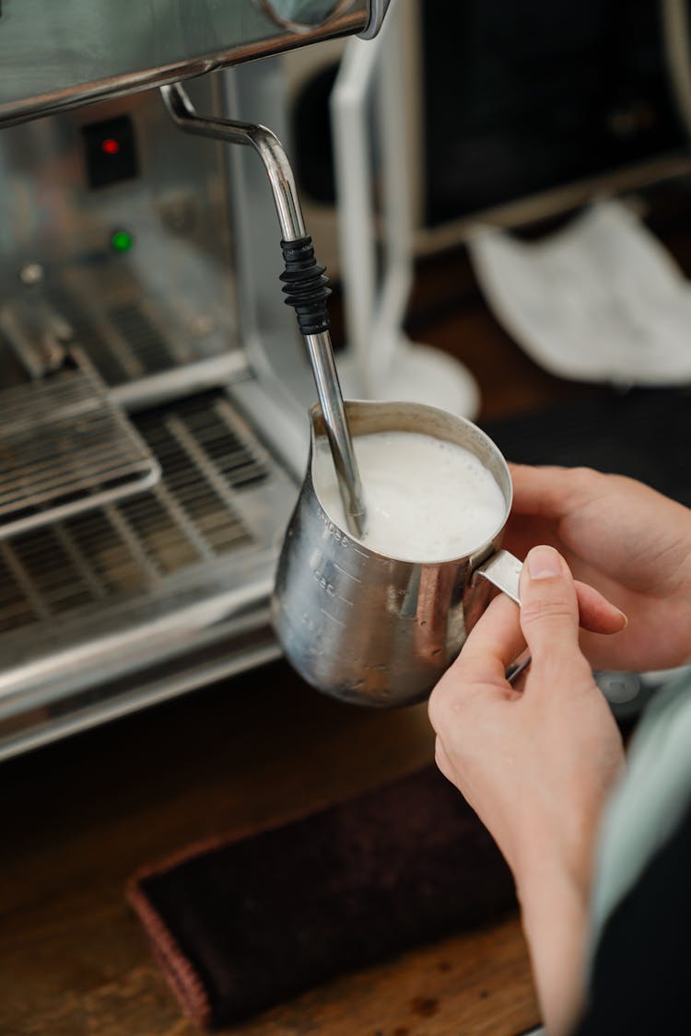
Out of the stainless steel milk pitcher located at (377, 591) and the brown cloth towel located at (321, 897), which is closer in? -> The stainless steel milk pitcher.
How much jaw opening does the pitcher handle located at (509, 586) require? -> 17 mm.
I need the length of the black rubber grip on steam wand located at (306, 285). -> 37 mm.
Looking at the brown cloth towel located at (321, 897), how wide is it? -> 74 mm.
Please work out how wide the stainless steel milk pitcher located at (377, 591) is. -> 95 mm.
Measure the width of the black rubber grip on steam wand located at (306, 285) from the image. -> 17 mm.
